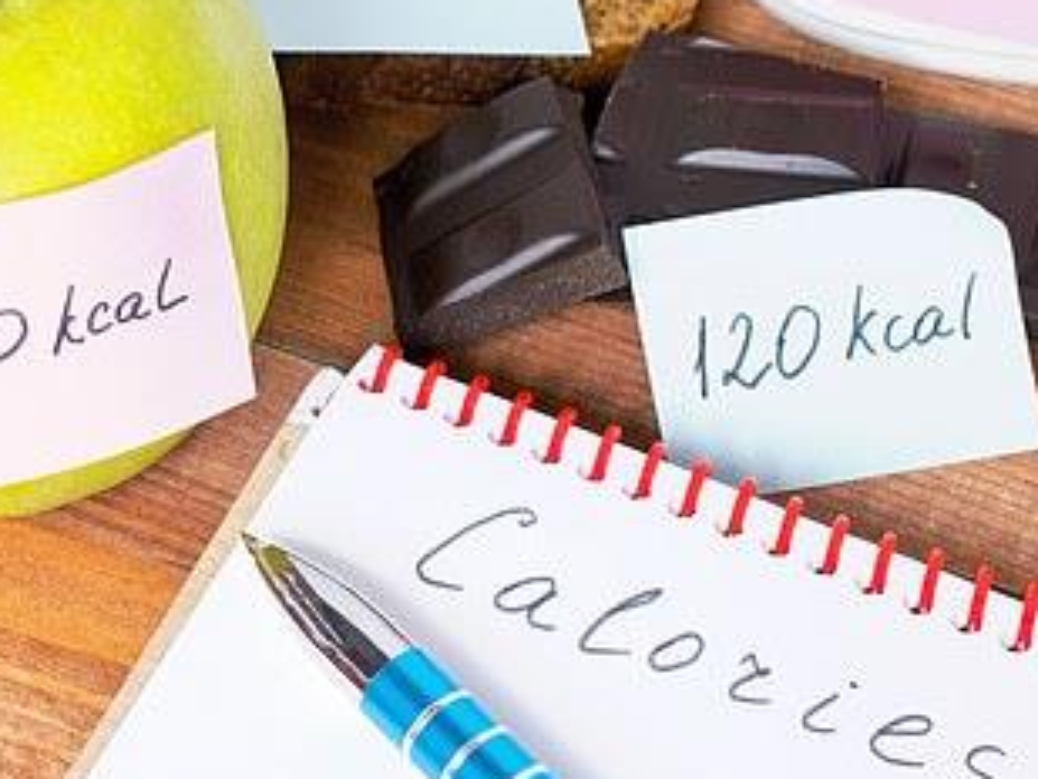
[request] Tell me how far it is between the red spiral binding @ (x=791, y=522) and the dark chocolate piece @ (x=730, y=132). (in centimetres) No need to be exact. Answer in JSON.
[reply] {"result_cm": 6}
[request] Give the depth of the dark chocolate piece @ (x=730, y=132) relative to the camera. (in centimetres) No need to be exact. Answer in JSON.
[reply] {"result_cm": 51}
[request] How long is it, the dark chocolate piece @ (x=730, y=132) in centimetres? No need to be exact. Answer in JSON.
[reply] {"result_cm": 4}
